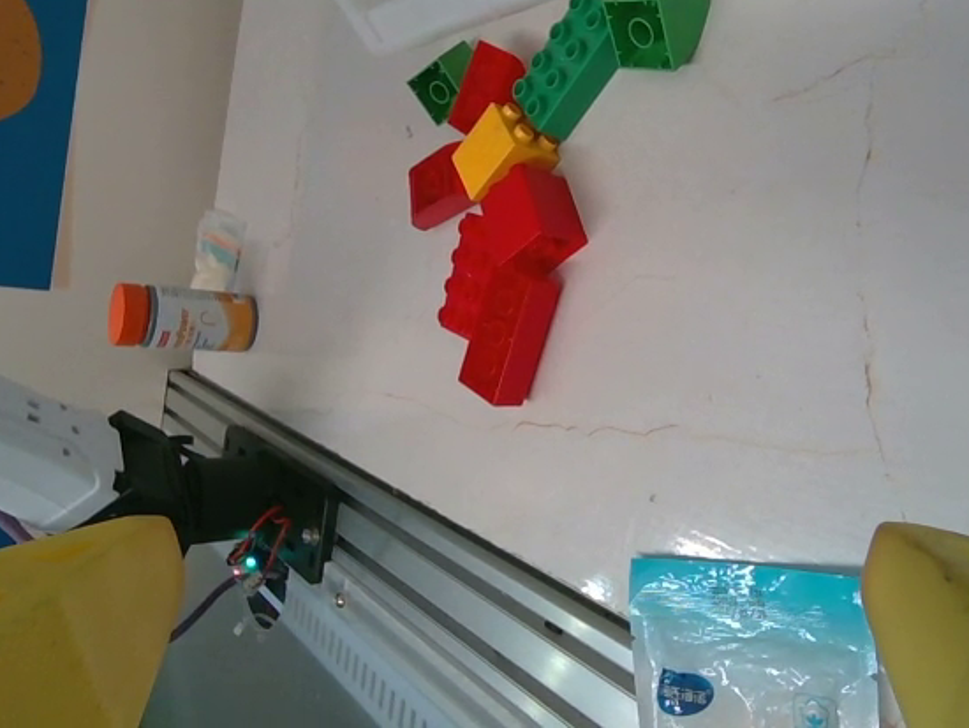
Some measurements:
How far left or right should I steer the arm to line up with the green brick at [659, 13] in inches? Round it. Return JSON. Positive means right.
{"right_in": 2}
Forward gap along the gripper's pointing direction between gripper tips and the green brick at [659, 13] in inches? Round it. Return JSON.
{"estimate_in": 9}
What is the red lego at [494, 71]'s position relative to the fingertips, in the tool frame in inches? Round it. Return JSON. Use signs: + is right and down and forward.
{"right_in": -1, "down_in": -1, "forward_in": 12}
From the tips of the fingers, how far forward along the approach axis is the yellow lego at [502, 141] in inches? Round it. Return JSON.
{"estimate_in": 10}
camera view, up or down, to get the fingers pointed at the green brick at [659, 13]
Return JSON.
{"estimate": "up"}
